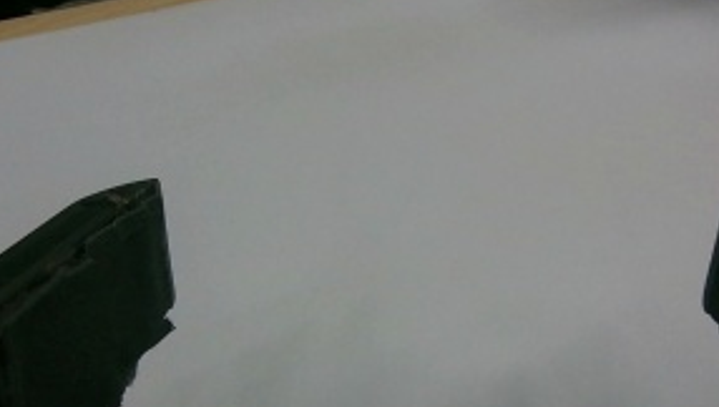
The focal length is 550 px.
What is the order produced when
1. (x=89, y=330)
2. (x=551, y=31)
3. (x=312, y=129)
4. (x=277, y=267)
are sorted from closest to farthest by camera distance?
(x=89, y=330) < (x=277, y=267) < (x=312, y=129) < (x=551, y=31)

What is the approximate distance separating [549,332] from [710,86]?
207mm

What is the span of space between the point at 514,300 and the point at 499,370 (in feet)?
0.10

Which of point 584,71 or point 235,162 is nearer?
point 235,162

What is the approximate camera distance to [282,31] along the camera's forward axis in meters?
0.37

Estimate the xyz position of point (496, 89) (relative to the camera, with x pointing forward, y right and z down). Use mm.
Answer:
(302, 77, -64)

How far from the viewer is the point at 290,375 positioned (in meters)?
0.18

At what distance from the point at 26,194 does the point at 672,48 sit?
1.208ft

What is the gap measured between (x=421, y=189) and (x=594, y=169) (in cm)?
8.2

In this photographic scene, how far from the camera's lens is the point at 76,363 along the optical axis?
7.0 cm

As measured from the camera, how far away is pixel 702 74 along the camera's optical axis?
12.11 inches

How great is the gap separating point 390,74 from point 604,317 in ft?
0.62

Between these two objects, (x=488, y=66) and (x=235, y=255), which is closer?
(x=235, y=255)

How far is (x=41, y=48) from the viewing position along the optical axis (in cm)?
36.2

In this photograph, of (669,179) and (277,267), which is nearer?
(277,267)

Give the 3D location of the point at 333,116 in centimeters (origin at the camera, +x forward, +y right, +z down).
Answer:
(28.8, -1.3, -4.6)

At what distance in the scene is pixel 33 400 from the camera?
6.4 centimetres

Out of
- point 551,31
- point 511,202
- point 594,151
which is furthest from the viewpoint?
point 551,31

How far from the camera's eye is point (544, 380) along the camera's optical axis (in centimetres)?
17.1

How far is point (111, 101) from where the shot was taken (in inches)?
12.11

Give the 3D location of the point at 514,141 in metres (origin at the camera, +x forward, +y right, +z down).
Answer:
(0.265, 0.076, -0.030)

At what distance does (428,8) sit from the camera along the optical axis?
38.8 centimetres

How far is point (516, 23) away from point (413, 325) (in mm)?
258
